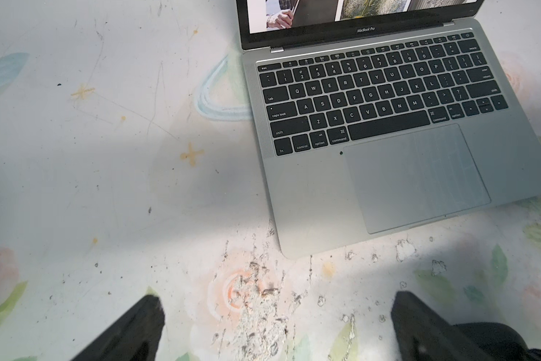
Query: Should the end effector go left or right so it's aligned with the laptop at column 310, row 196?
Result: right
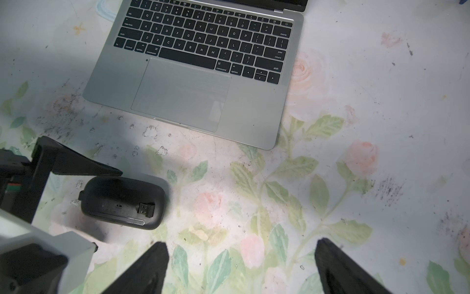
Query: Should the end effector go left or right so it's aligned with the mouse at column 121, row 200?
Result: left
